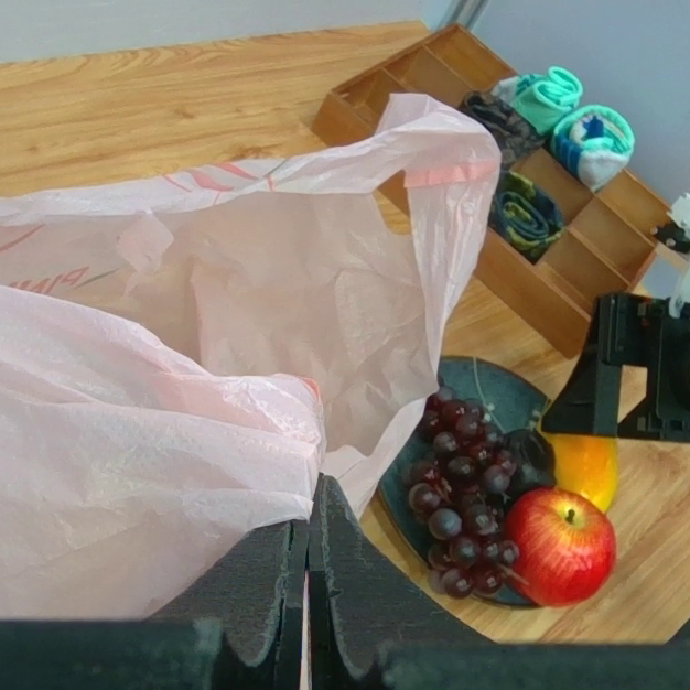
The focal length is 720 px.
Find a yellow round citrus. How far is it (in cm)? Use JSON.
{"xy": [589, 470], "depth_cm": 54.3}
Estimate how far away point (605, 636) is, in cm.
55.6
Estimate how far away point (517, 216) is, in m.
0.686
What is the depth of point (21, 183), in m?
0.558
